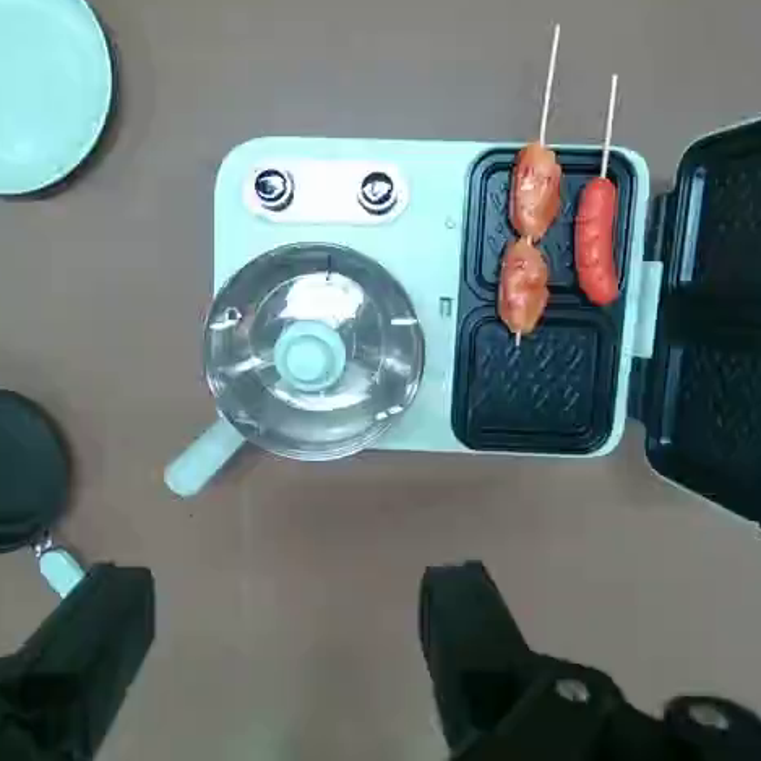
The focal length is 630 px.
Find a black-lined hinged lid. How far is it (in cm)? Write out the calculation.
Pixel: (756, 330)
Endpoints: (743, 124), (743, 516)
Apparent size = 516 - 124 = 392 px
Actual size ~ 25.8 cm
Distance from the camera = focal length * actual size / apparent size = 630 * 25.8 / 392 = 41.5 cm
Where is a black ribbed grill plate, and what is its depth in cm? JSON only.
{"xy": [546, 374], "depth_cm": 52.8}
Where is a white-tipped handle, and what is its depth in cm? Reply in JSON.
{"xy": [60, 570], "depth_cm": 60.2}
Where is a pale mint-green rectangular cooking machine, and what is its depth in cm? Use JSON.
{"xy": [432, 299], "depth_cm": 52.2}
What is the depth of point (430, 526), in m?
0.602
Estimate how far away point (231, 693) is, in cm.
63.8
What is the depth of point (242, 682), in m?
0.636
